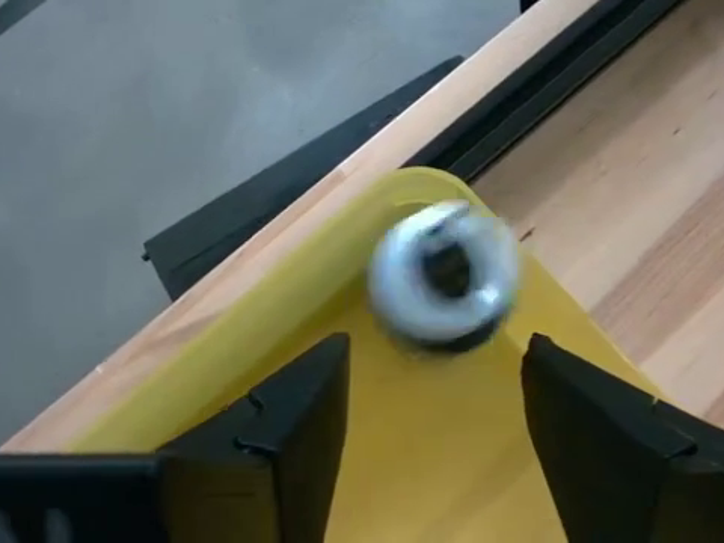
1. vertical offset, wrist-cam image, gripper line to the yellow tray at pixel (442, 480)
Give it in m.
down by 0.081
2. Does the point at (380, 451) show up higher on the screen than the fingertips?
no
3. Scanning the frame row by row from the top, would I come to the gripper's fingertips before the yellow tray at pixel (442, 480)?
yes
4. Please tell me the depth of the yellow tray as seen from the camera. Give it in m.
0.185
